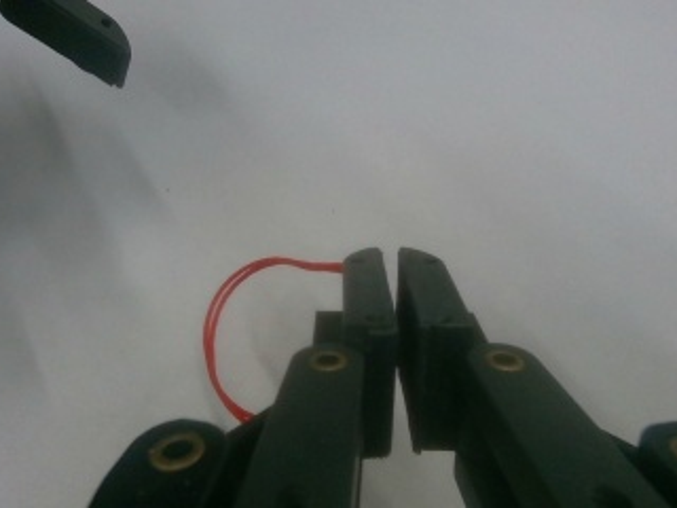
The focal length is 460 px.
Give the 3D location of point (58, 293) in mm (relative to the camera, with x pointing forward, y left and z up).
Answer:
(167, 101, -14)

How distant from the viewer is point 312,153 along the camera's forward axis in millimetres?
193

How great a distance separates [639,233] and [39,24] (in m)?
0.218

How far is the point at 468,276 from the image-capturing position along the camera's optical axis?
15.8cm

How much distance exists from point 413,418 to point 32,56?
27.0cm

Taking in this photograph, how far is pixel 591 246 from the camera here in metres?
0.160

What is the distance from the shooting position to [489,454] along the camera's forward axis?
6.2 centimetres

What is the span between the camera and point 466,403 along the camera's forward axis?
70 millimetres

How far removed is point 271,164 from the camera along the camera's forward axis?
191 mm

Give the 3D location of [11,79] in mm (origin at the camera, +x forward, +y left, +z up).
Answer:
(232, 164, 88)

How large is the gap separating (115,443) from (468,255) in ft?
0.422

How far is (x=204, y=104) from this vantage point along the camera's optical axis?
0.696 ft

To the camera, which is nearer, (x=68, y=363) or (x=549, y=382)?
(x=549, y=382)

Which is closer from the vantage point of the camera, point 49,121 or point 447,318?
point 447,318

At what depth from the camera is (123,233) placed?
17.8cm

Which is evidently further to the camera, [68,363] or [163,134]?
[163,134]

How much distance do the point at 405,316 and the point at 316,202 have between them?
0.102 meters
